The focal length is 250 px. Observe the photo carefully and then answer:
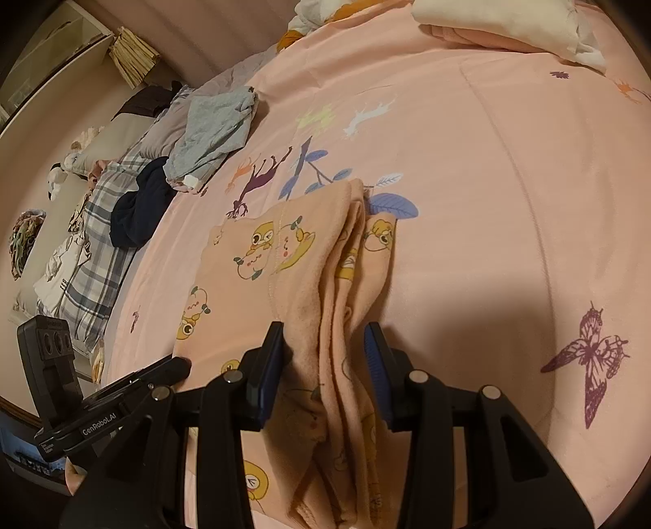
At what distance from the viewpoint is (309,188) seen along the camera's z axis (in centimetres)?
23.8

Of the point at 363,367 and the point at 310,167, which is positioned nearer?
the point at 363,367

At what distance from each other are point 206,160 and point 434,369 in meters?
0.529

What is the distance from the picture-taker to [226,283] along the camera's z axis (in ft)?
0.612

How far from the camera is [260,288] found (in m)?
0.165

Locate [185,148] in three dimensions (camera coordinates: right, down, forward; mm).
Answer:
(-352, -293, 497)

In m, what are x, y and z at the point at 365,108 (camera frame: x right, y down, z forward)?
(0.048, -0.197, 0.264)

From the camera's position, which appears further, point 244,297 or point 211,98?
point 211,98

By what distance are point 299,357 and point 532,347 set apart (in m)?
0.110

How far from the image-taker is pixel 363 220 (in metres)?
0.152

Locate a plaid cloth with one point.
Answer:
(98, 244)

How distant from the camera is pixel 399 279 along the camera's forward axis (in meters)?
0.139

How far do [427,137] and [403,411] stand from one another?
0.678 feet

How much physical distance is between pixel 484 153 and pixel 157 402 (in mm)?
229

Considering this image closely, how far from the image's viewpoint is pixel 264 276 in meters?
0.168

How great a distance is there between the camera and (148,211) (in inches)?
20.36

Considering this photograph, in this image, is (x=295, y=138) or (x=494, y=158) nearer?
(x=494, y=158)

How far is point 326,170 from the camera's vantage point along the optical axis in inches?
9.36
